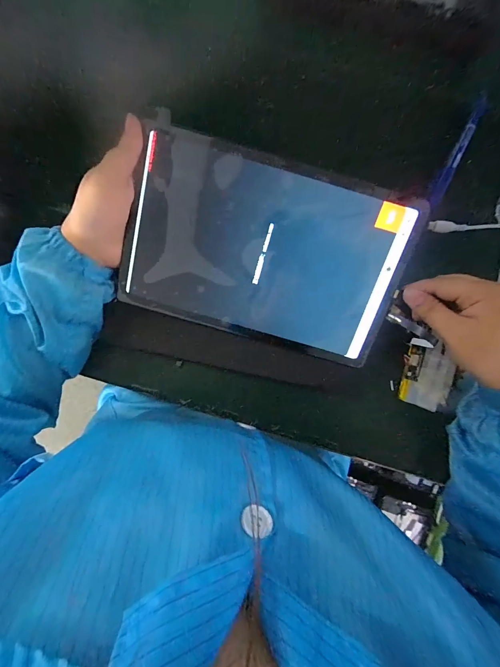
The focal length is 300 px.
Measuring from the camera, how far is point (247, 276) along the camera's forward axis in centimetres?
26.8

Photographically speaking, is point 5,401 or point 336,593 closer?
point 336,593

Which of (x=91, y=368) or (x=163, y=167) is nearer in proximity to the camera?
(x=163, y=167)

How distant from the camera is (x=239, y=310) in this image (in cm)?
27.9

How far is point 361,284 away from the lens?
0.874 ft

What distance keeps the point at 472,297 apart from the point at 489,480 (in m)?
0.153

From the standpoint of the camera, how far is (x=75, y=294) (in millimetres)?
249

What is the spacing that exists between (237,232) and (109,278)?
0.411ft

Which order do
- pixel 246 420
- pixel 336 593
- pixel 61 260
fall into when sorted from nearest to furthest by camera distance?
1. pixel 336 593
2. pixel 61 260
3. pixel 246 420

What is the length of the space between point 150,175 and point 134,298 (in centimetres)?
10.7

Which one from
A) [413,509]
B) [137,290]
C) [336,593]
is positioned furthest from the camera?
[413,509]

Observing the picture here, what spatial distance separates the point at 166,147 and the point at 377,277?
0.676ft

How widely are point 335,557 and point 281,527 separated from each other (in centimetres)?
3.6

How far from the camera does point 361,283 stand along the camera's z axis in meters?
0.266

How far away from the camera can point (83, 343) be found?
0.276 metres

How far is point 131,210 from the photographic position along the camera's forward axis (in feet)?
0.843

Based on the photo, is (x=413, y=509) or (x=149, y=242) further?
(x=413, y=509)

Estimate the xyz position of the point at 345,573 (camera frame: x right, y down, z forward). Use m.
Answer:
(0.057, 0.141, 0.177)

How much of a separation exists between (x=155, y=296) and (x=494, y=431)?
308 millimetres

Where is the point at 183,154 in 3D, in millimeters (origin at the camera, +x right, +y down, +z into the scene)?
(-54, -144, 242)

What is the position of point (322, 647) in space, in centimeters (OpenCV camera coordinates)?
(3.4, 14.5, 13.9)

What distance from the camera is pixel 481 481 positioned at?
10.07 inches

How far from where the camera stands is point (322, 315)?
280mm
